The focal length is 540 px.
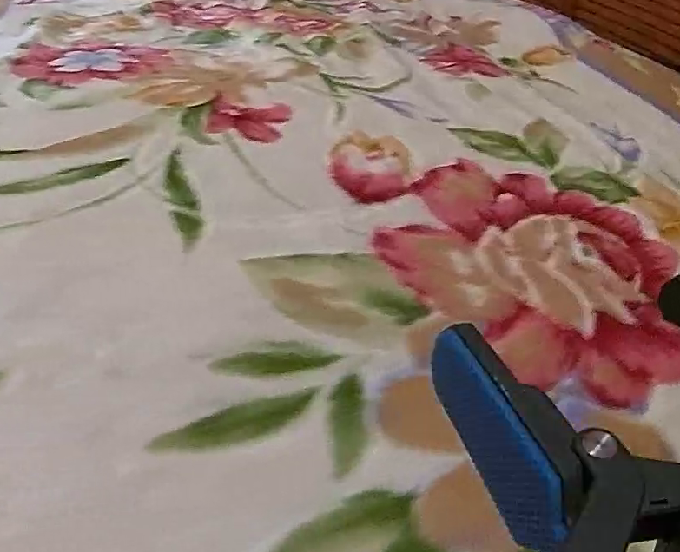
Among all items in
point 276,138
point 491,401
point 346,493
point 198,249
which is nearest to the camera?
point 491,401

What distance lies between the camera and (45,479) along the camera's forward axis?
18.6 centimetres

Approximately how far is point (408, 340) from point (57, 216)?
23.7 centimetres

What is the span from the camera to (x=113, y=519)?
18.2 centimetres

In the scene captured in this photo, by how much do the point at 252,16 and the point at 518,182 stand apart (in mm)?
578

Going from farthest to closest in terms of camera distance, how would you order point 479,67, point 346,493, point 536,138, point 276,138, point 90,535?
point 479,67 → point 536,138 → point 276,138 → point 346,493 → point 90,535

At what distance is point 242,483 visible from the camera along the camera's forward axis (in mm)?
209

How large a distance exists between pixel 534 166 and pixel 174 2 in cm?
73.8

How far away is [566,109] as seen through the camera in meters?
0.610

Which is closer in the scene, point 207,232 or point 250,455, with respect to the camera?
point 250,455

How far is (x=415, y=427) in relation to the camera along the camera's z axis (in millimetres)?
246

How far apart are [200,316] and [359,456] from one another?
0.115 metres

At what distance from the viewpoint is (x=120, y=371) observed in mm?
241

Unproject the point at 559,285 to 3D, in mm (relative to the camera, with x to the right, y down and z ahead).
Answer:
(151, 11, 347)

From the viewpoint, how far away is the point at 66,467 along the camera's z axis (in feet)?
0.634

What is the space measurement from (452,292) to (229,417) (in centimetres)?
16.1

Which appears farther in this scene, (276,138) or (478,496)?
(276,138)

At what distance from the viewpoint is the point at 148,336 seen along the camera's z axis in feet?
0.858

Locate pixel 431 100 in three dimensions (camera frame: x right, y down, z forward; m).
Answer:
(0.109, -0.192, 0.583)

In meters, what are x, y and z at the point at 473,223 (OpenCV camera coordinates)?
(0.102, -0.036, 0.398)

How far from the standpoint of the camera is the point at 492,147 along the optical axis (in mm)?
508

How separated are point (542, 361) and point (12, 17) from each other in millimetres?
924

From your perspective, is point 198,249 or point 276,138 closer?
point 198,249
